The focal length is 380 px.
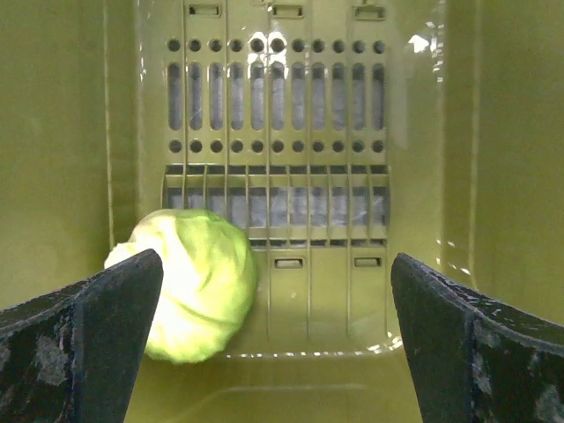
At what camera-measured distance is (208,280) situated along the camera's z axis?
21.4cm

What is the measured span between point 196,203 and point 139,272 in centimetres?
17.7

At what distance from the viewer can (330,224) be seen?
0.305m

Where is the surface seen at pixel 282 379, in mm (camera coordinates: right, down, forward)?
(0, 123, 276)

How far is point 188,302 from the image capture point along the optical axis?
0.682ft

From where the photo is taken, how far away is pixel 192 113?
0.981 ft

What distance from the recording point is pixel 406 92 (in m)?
0.298

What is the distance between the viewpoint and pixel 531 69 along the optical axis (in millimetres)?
212

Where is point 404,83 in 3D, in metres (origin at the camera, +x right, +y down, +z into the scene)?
(0.097, -0.101, 0.298)

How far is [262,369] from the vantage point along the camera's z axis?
28.7cm

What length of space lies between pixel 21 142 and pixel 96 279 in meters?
0.110

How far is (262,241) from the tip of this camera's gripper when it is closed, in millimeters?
155

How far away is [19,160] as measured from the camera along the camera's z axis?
0.578ft

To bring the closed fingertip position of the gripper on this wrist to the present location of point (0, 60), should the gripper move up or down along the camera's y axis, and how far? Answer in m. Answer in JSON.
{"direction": "up", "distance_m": 0.084}

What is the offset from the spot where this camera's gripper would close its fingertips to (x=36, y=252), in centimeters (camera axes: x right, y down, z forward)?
(-11.7, 0.2, 3.7)

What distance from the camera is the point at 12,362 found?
0.072m

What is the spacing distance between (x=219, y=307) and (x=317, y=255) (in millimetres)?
108

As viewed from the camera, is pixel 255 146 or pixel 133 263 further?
pixel 255 146

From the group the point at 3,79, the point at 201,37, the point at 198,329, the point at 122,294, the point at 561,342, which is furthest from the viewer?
the point at 201,37

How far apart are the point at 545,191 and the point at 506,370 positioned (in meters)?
0.169

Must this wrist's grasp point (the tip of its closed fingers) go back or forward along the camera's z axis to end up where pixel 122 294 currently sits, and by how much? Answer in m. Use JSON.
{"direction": "back", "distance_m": 0.033}

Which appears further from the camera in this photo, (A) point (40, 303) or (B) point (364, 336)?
(B) point (364, 336)

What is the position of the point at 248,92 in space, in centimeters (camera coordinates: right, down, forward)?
(-2.6, -9.3, 29.9)

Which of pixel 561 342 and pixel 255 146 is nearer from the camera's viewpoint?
pixel 561 342

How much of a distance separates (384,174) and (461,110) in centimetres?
7.2

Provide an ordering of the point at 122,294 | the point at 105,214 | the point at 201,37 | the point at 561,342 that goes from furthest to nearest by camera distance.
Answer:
the point at 201,37 → the point at 105,214 → the point at 122,294 → the point at 561,342

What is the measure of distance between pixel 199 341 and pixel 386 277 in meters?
0.160
